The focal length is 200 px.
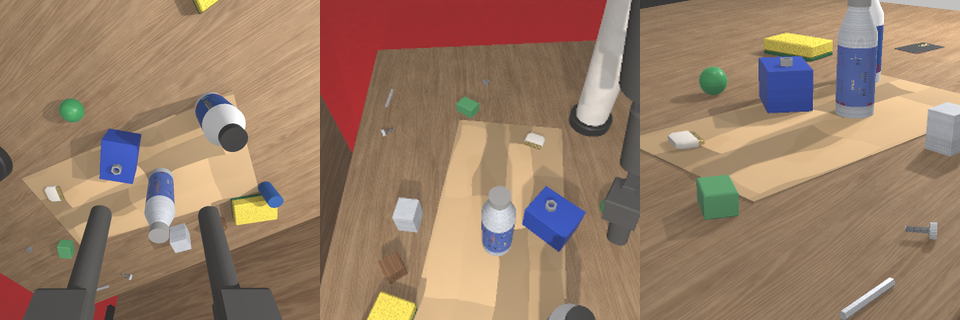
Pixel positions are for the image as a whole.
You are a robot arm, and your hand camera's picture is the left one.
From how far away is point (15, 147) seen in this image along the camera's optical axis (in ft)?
1.329

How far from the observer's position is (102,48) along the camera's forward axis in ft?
1.048

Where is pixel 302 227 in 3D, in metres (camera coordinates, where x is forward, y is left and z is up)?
(0.694, -0.481, -0.228)

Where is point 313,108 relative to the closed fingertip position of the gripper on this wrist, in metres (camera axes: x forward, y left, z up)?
(0.212, -0.270, 0.125)

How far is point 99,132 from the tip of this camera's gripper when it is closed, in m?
0.282

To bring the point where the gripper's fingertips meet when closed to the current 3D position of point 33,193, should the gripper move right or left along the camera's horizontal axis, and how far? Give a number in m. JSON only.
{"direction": "left", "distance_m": 0.276}

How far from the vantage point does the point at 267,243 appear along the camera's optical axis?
72.1cm

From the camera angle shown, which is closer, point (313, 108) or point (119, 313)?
point (313, 108)

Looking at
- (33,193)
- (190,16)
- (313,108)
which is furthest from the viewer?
(33,193)

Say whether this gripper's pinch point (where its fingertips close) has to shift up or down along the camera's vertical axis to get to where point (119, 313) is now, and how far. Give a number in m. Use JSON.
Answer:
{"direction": "down", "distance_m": 0.608}

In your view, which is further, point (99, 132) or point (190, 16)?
point (99, 132)

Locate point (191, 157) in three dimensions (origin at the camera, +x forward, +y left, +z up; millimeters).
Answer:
(402, -62, 6)

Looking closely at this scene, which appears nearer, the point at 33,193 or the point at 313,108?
the point at 313,108

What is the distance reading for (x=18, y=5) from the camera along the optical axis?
0.296m

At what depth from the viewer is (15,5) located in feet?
0.972

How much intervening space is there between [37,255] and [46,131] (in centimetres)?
37.8

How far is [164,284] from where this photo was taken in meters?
0.836

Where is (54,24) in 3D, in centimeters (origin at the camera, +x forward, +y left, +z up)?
(30.6, 15.8, 20.3)

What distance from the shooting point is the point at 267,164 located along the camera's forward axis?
0.407 metres

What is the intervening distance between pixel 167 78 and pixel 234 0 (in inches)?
5.39

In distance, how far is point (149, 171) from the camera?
1.378ft

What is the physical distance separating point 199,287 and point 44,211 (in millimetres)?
598

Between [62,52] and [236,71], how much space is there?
0.279m

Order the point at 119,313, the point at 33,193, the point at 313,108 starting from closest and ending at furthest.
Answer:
1. the point at 313,108
2. the point at 33,193
3. the point at 119,313

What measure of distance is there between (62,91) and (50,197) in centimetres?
23.4

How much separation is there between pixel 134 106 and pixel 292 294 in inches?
26.05

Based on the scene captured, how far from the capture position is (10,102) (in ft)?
1.190
